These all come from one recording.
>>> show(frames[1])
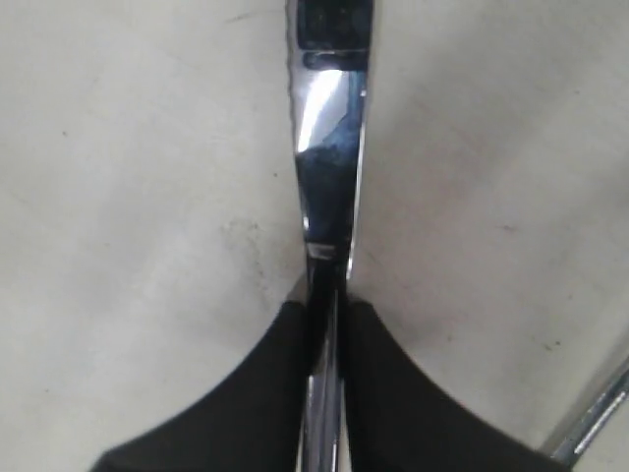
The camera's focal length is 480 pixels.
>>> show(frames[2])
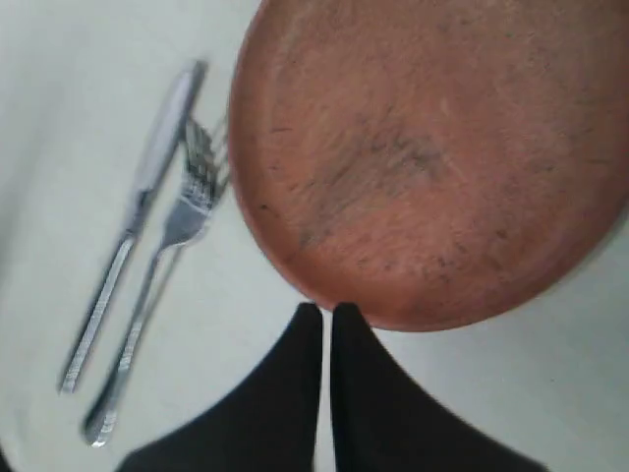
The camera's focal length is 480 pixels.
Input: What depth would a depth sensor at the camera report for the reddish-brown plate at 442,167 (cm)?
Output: 17.2 centimeters.
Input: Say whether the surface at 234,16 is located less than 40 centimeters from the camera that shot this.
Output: Yes.
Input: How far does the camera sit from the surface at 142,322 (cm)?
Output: 26.2 centimeters.
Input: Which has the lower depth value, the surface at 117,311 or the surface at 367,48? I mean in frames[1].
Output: The surface at 367,48.
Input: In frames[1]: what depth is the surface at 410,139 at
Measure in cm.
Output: 10.4 centimeters.
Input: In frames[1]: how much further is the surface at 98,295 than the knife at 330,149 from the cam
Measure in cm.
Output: 2.1 centimeters.
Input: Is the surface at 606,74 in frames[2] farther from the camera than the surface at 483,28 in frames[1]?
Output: Yes.
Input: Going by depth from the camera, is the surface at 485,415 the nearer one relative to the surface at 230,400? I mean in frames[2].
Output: No.
